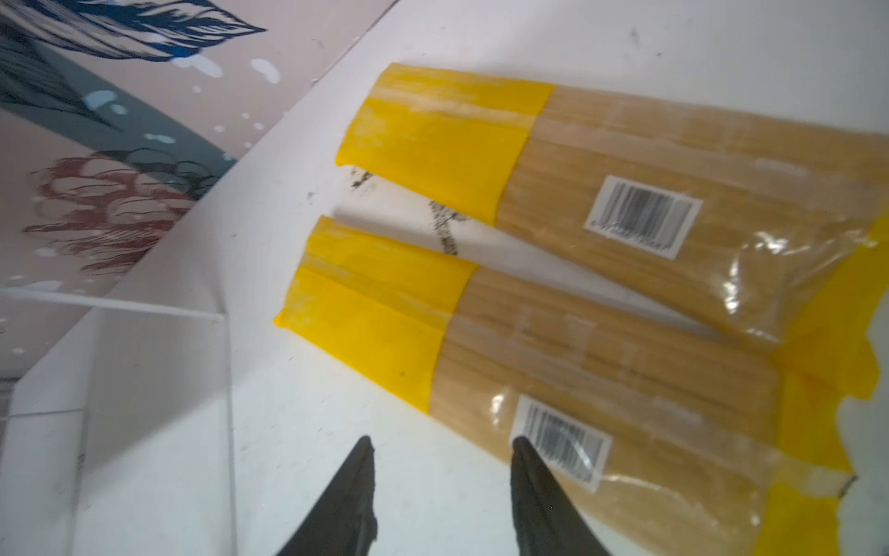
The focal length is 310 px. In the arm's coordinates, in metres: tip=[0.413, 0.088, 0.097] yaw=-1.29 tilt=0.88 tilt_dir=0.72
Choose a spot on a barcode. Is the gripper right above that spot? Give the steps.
Barcode: pixel (643, 215)
Going straight down, the gripper lands at: (500, 424)
Error right in the image: about 0.072 m
Error up in the image: about 0.084 m
Image right, in the arm's axes = (cos(yaw), sin(yaw)) = (cos(-1.29), sin(-1.29)) = (0.277, -0.961)
Image up, in the arm's axes = (-sin(yaw), cos(yaw)) = (0.961, 0.277)
Move = error right * image right + error up * image up = 0.072 * (0.277, -0.961) + 0.084 * (0.961, 0.277) = (0.101, -0.046) m
Target = tip + move = (0.413, 0.088) + (0.101, -0.046) = (0.514, 0.042) m
Distance to move = sqrt(0.101^2 + (-0.046)^2) = 0.111 m
Lined up (within 0.02 m)? 0.111 >= 0.02, so no
